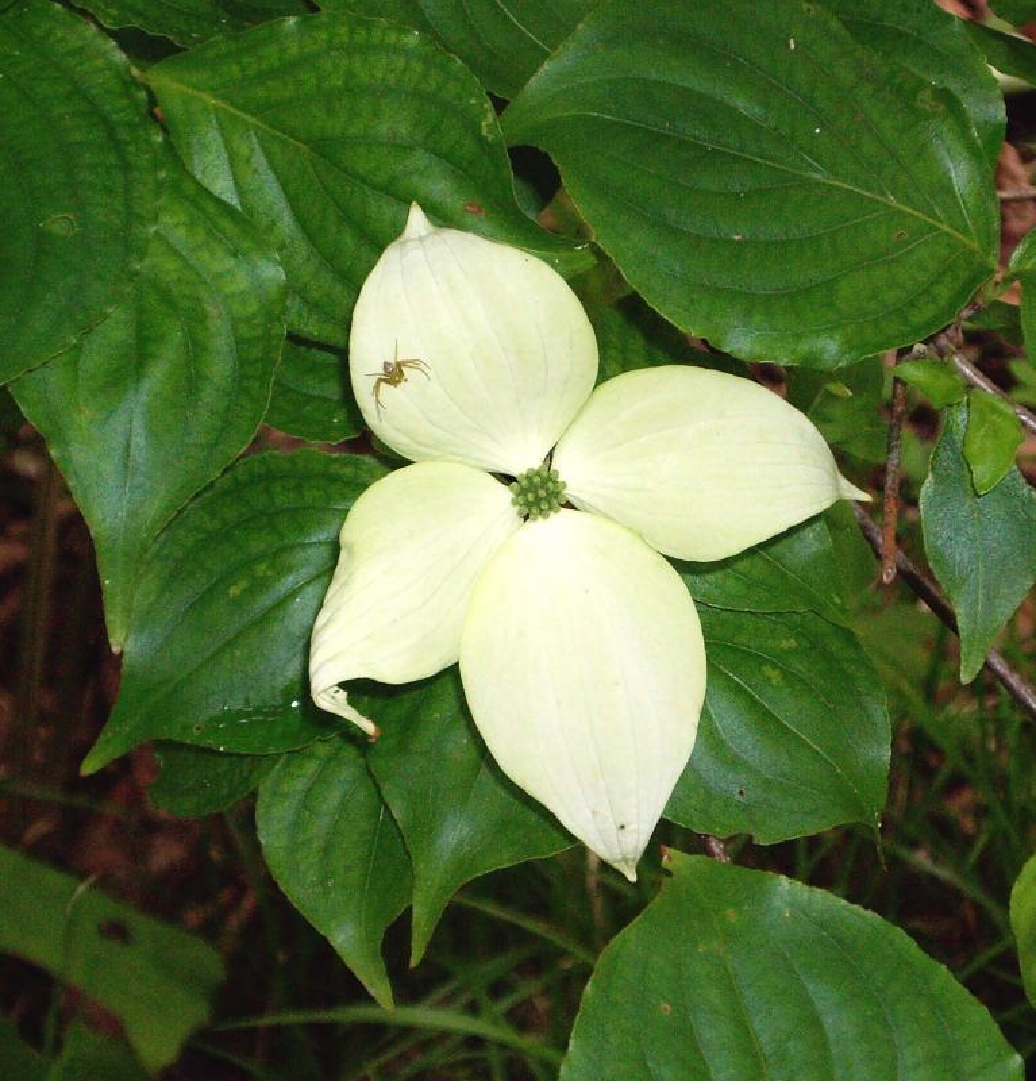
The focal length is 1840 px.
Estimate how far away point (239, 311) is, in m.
0.29
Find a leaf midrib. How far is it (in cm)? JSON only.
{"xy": [777, 166], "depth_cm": 29.3}
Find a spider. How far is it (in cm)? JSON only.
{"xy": [395, 374], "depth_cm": 27.3}
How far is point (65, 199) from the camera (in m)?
0.28
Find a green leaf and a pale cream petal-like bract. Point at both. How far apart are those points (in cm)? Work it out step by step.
Green leaf: pixel (165, 384), depth ≈ 28.4 cm
Pale cream petal-like bract: pixel (585, 676), depth ≈ 27.5 cm
Difference across the image ≈ 7.8 cm
Depth difference = 28.4 − 27.5 = 0.9 cm
Straight-line distance = √(difference across the image² + depth difference²) = √(7.8² + 0.9²) = 7.9 cm
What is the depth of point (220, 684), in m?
0.30
